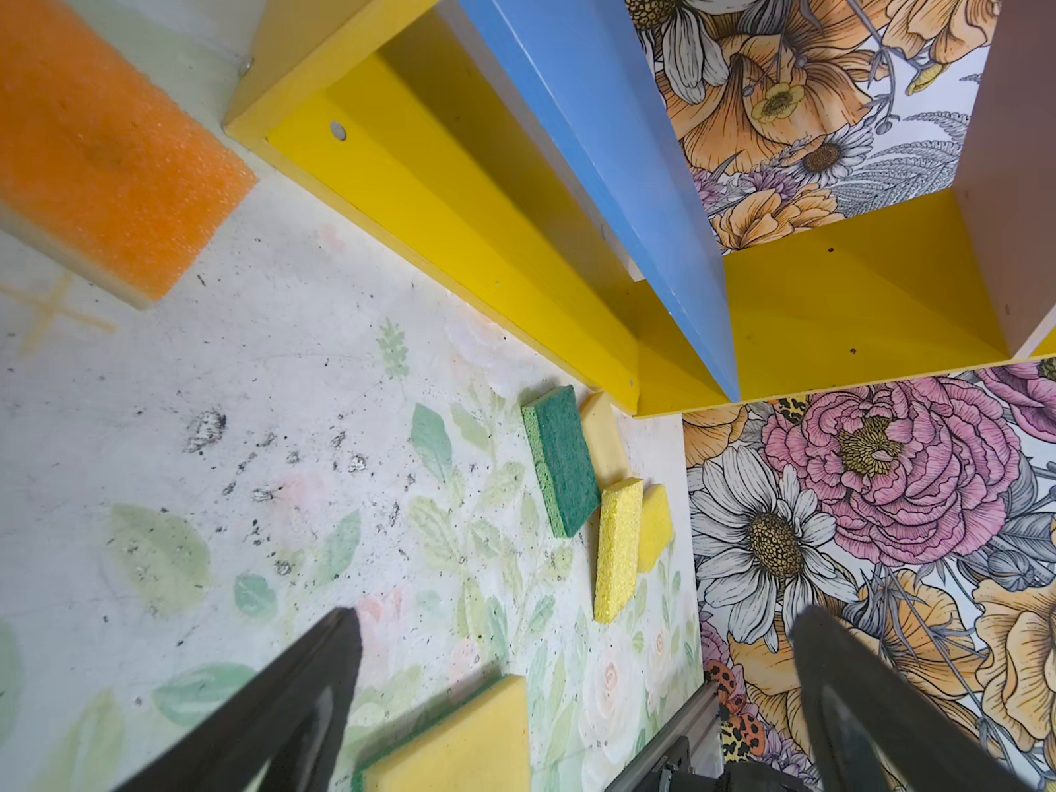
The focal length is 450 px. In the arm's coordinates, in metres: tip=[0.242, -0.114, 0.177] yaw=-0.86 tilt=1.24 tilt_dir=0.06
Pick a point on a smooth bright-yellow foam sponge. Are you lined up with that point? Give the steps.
Smooth bright-yellow foam sponge: at (624, 496)
Going straight down, the gripper lands at: (190, 613)
Error right in the image ≈ 0.327 m
Error up in the image ≈ 0.081 m
Image right, in the arm's axes = (cos(yaw), sin(yaw)) = (cos(-0.86), sin(-0.86)) = (0.652, -0.758)
Image up, in the arm's axes = (-sin(yaw), cos(yaw)) = (0.758, 0.652)
Move = error right × image right + error up × image up = 0.327 × (0.652, -0.758) + 0.081 × (0.758, 0.652) = (0.275, -0.195) m
Goal = tip + move = (0.242, -0.114) + (0.275, -0.195) = (0.517, -0.309) m
Length of the move = √(0.275² + (-0.195)²) = 0.337 m
Lined up (within 0.02 m)? 0.337 ≥ 0.02, so no
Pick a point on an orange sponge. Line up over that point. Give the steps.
Orange sponge: at (96, 171)
Going straight down, the gripper lands at: (190, 613)
Error right in the image ≈ -0.072 m
Error up in the image ≈ 0.134 m
Image right, in the arm's axes = (cos(yaw), sin(yaw)) = (cos(-0.86), sin(-0.86)) = (0.652, -0.758)
Image up, in the arm's axes = (-sin(yaw), cos(yaw)) = (0.758, 0.652)
Move = error right × image right + error up × image up = -0.072 × (0.652, -0.758) + 0.134 × (0.758, 0.652) = (0.055, 0.142) m
Goal = tip + move = (0.242, -0.114) + (0.055, 0.142) = (0.297, 0.028) m
Length of the move = √(0.055² + 0.142²) = 0.152 m
Lined up before moving (within 0.02 m)? 0.152 ≥ 0.02, so no
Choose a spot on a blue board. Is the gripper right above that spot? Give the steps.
Blue board: at (566, 51)
Going straight down, the gripper lands at: (190, 613)
Error right in the image ≈ 0.024 m
Error up in the image ≈ 0.223 m
Image right, in the arm's axes = (cos(yaw), sin(yaw)) = (cos(-0.86), sin(-0.86)) = (0.652, -0.758)
Image up, in the arm's axes = (-sin(yaw), cos(yaw)) = (0.758, 0.652)
Move = error right × image right + error up × image up = 0.024 × (0.652, -0.758) + 0.223 × (0.758, 0.652) = (0.185, 0.127) m
Goal = tip + move = (0.242, -0.114) + (0.185, 0.127) = (0.427, 0.013) m
Length of the move = √(0.185² + 0.127²) = 0.224 m
Lined up (within 0.02 m)? 0.224 ≥ 0.02, so no
